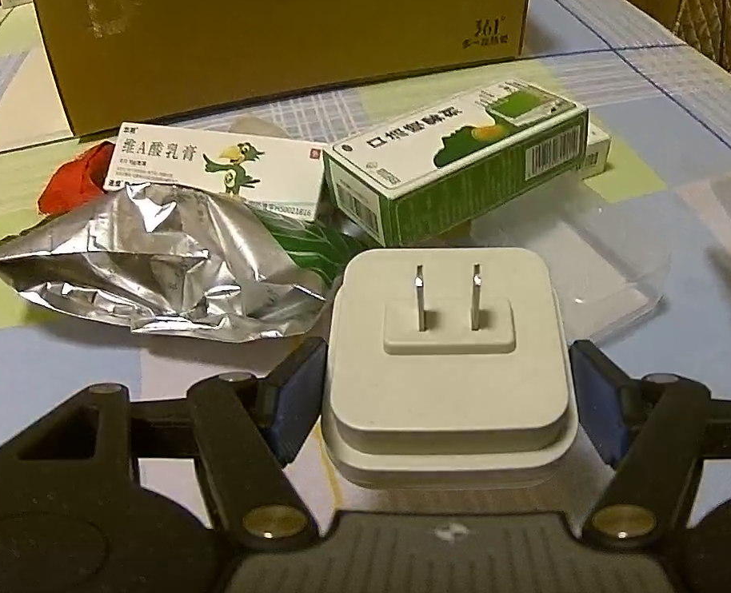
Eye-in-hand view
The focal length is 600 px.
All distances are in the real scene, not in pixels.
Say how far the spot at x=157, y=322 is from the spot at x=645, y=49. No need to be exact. It's about 440 mm.
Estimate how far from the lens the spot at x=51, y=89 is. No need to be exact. 429 mm or so.
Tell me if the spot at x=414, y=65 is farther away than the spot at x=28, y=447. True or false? True
